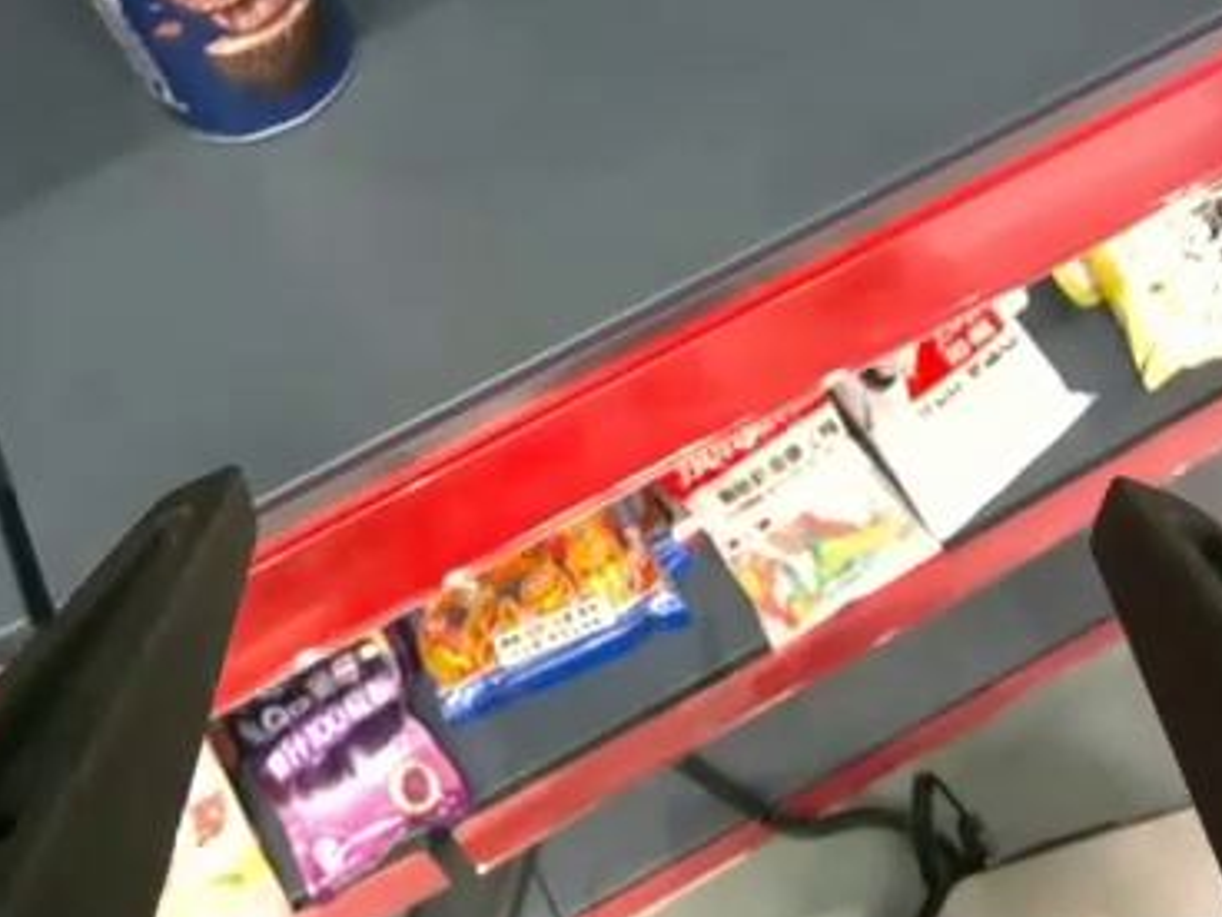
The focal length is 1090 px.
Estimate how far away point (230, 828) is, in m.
0.66
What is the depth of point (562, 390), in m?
0.29
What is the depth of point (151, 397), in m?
0.30
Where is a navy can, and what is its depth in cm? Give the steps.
Position in the image: (220, 11)
Endpoints: (121, 41), (350, 41)
Apparent span = 350 - 121 = 229 px
Actual span ~ 6.4 cm
Distance from the camera = focal length * actual span / apparent span = 1090 * 6.4 / 229 = 30.5 cm
